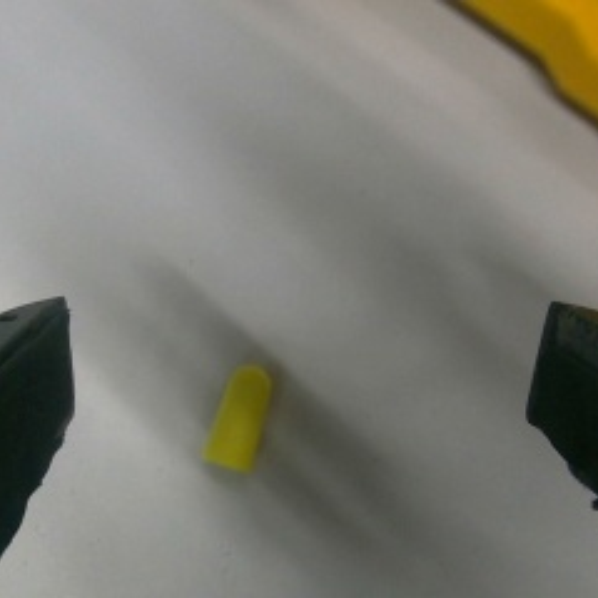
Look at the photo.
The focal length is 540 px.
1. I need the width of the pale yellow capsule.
about 1.1 cm
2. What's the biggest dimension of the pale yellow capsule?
about 2.4 cm
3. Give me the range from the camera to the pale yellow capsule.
about 12.7 cm
